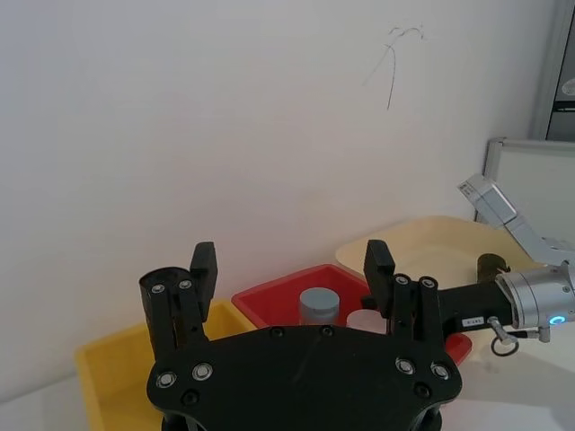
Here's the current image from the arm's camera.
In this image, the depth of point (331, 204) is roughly 58 cm.
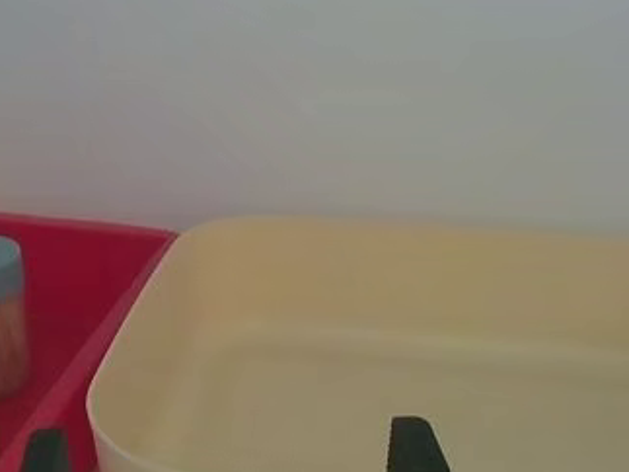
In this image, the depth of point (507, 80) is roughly 40 cm.
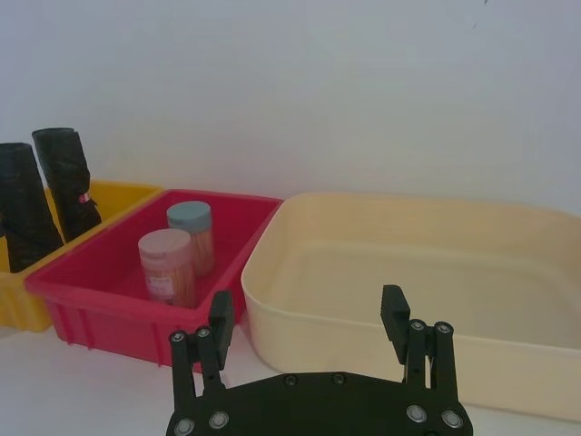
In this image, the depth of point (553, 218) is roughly 34 cm.
